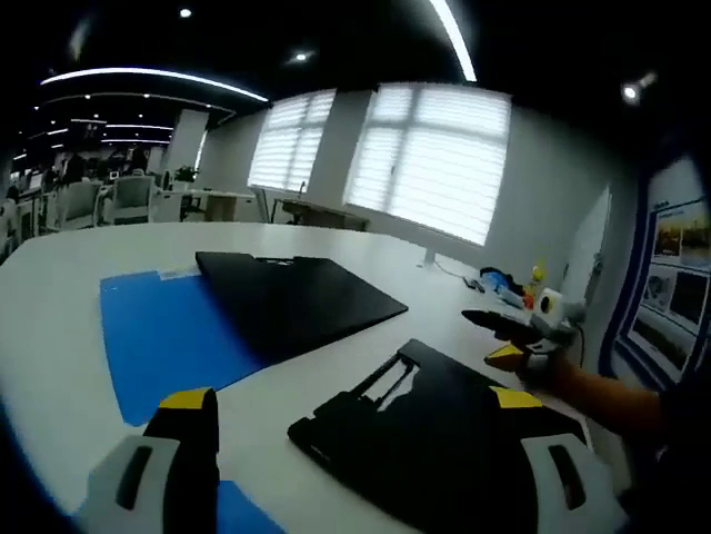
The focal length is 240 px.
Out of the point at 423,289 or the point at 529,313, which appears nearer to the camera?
the point at 423,289

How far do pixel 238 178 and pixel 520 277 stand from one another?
5.059 m

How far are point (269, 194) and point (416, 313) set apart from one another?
379.7 centimetres

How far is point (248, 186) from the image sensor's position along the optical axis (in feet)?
12.909

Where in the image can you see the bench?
(68, 277)

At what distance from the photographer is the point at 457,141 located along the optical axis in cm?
192.8

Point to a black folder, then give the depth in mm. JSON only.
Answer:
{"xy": [429, 439], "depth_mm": 144}

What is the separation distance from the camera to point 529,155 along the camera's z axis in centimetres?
153.2

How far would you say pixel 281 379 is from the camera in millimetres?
198

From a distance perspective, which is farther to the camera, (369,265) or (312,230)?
(312,230)

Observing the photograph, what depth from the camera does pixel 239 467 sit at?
104mm

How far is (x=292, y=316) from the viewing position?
0.274 metres

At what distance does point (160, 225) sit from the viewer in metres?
0.565

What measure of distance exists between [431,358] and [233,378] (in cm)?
23.1

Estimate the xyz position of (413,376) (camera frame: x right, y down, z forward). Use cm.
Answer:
(6.7, 10.2, 23.7)

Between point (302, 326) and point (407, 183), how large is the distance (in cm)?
242.8

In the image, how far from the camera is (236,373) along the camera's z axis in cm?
18.2

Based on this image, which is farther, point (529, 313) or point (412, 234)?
point (412, 234)

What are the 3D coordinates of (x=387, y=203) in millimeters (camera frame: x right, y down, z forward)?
(383, -883, 2480)
